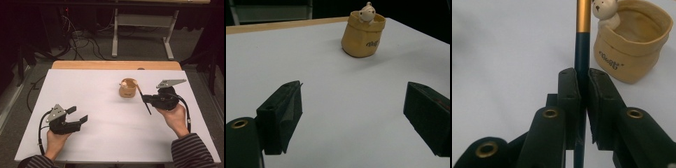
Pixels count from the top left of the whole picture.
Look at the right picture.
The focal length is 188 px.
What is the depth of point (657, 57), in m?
0.221
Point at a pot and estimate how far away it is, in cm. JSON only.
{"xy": [634, 47], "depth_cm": 18.9}
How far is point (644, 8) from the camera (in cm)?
22.3
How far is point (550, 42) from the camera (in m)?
0.311
